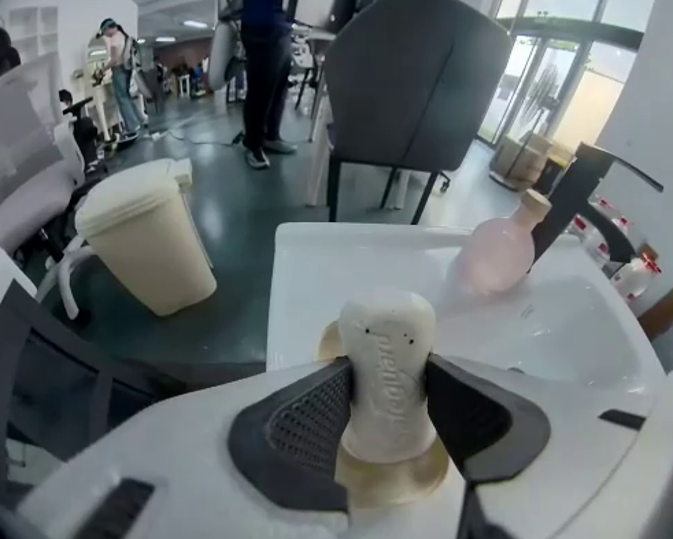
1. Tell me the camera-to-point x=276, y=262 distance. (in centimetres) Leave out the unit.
18.5
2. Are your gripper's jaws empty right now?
No, they're holding a white object.
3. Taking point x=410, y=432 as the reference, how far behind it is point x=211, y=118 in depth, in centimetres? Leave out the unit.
198.6
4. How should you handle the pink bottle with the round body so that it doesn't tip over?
Grip its body gently, keeping it upright.
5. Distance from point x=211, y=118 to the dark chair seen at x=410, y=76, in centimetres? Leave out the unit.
283.5
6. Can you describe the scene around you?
You are in an indoor room with a dark floor, facing a white sink with a black faucet and a pink bottle on it, while your gripper holds a white object. A dark chair stands behind the sink and a cream-colored bin is to the left. People are standing further back, and there are glass doors on the right.
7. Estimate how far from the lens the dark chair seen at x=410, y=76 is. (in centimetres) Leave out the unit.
30.2
